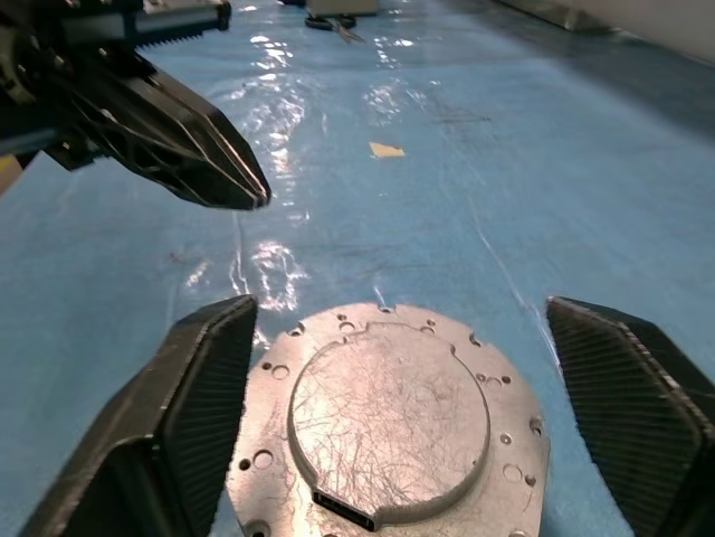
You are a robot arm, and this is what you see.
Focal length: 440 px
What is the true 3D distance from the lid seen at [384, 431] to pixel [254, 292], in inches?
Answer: approx 5.4 in
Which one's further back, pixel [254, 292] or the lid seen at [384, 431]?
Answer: Pixel [254, 292] is the more distant one.
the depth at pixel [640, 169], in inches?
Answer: 14.0 in from the camera.
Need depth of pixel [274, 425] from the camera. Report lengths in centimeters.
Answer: About 11.3 cm from the camera.
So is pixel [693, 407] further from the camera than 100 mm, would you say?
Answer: no
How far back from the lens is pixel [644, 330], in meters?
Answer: Pixel [644, 330] sits about 0.078 m away.
